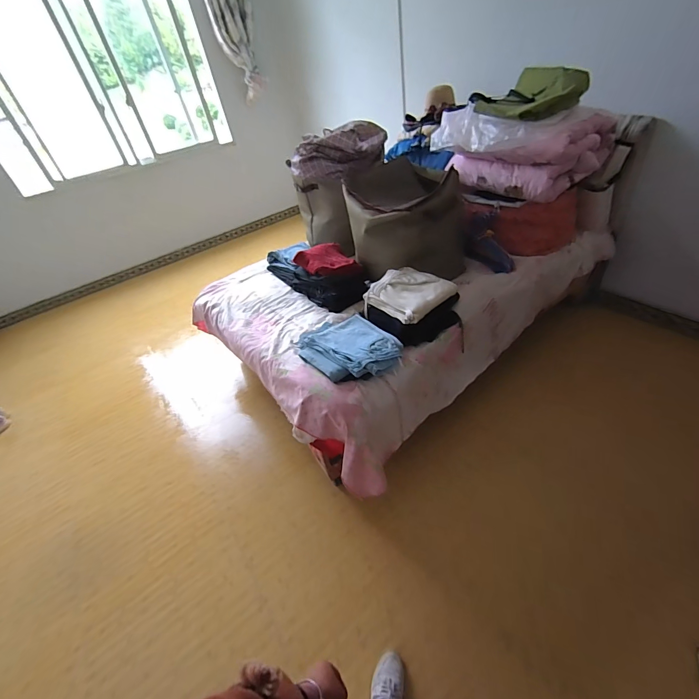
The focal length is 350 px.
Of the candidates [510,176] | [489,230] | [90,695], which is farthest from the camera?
[489,230]

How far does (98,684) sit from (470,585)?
130.9 centimetres

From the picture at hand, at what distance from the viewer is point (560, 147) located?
4.722 ft

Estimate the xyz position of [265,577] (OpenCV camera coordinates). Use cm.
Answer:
(-32.9, 89.3, 138.4)

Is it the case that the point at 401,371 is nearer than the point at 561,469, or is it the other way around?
the point at 401,371

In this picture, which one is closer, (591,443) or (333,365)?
(333,365)

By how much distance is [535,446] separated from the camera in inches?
68.27

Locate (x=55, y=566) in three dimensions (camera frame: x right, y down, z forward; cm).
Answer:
(-129.0, 95.4, 155.3)

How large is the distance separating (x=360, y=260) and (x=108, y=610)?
1.782 m

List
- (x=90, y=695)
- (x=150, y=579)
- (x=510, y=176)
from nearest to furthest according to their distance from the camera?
(x=90, y=695)
(x=150, y=579)
(x=510, y=176)

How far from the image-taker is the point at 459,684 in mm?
1078

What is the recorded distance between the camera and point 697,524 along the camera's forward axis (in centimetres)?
130.0

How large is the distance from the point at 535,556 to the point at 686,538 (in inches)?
19.75

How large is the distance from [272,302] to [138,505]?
1203 millimetres

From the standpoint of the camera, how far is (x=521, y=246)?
1.815 meters

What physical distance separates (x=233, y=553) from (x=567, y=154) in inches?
85.00

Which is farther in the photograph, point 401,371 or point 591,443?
point 591,443

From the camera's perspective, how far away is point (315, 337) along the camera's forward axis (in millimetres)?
1441

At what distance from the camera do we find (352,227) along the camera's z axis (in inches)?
64.52

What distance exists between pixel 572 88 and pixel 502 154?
14.71 inches

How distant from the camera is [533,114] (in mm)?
1464

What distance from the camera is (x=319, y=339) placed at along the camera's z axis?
1.428 meters

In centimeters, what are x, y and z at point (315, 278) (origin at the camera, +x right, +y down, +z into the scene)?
(-16.4, -34.3, 171.3)
